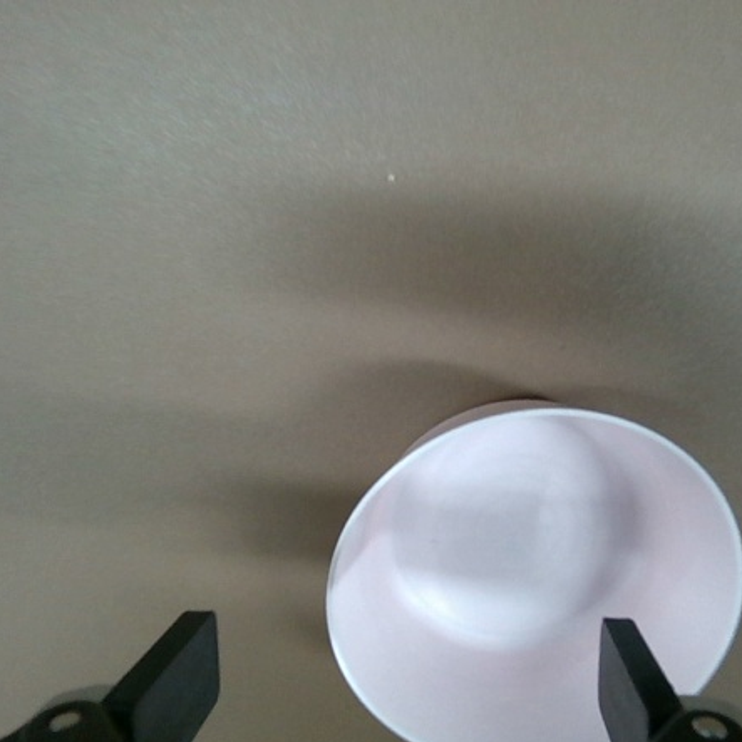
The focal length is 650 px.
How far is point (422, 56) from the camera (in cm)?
17.9
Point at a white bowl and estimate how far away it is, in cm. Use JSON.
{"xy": [533, 520], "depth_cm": 22.0}
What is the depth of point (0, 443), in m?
0.21
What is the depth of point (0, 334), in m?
0.20
